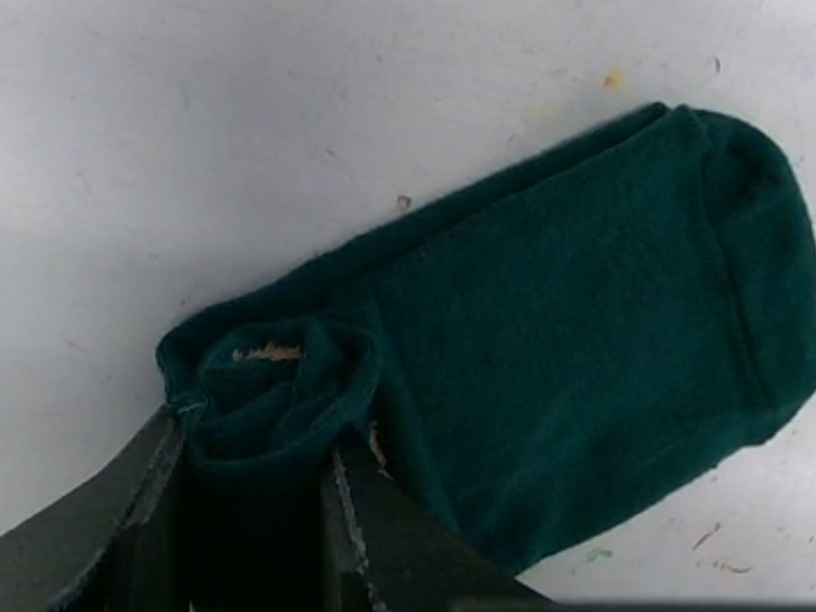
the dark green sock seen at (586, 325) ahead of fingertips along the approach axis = 2.7 cm
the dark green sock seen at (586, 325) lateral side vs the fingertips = right
